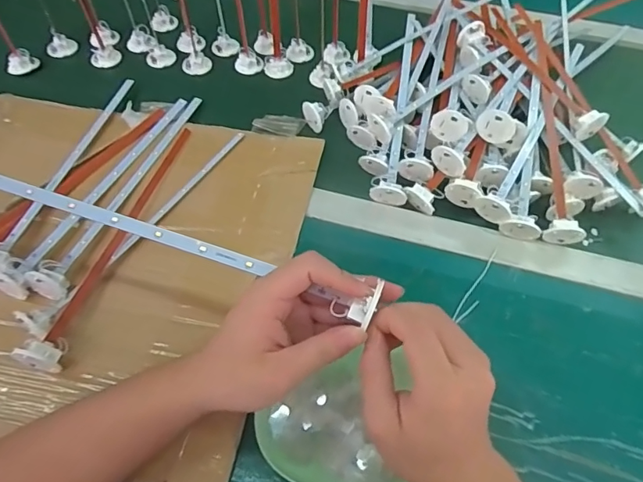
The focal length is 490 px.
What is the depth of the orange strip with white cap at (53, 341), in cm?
48.8
